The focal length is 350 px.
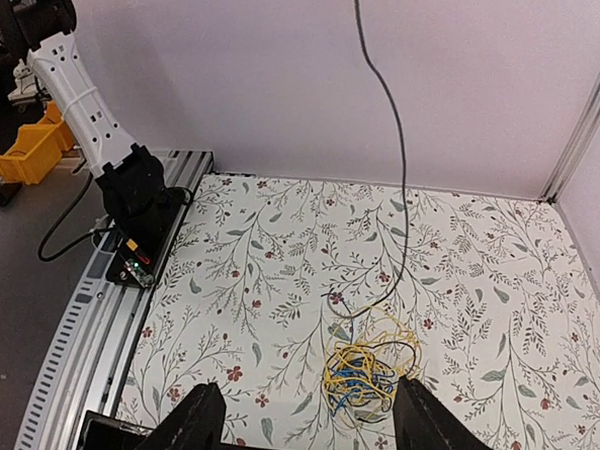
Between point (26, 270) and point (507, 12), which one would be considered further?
point (26, 270)

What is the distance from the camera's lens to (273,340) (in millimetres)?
403

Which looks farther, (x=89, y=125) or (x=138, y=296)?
(x=138, y=296)

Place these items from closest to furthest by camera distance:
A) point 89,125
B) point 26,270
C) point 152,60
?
point 89,125 → point 26,270 → point 152,60

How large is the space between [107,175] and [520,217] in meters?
0.67

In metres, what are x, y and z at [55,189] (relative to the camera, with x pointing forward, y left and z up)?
(0.588, 0.507, 0.072)

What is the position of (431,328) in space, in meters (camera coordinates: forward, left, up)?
(0.411, -0.170, -0.134)

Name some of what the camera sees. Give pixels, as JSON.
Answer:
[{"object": "yellow bin", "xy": [22, 154]}]

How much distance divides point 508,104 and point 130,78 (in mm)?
693

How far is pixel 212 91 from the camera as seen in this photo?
22.35 inches

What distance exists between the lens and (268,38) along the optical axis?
0.49 meters

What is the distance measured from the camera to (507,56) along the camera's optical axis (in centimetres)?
44.8

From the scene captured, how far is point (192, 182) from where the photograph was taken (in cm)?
60.0

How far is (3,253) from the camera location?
0.47m

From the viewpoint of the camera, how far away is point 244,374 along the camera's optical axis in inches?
14.62

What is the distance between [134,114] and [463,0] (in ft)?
2.06

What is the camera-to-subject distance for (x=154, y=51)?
513mm

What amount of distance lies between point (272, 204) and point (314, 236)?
9.3cm
